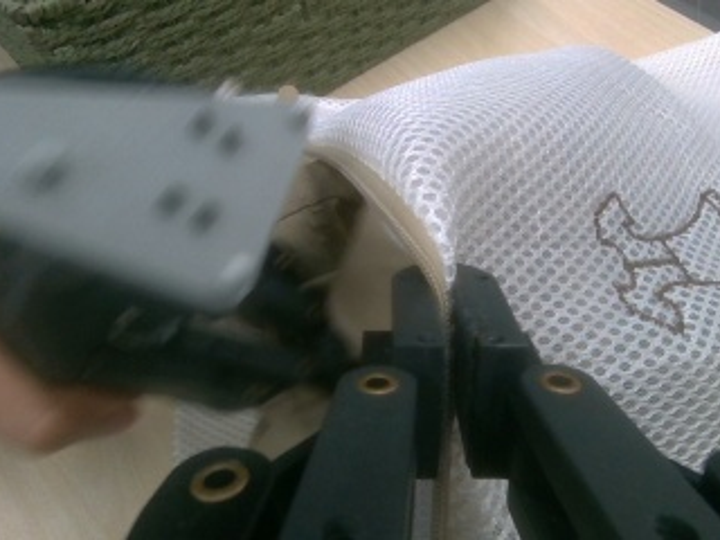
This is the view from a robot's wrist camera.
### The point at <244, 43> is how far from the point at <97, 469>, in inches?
9.5 in.

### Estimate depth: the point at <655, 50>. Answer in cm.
37.0 cm.

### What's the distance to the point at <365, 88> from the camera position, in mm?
363 mm.

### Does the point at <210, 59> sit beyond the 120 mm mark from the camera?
Yes.

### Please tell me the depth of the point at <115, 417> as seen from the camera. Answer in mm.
154 mm.

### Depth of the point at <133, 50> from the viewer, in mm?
259 mm.

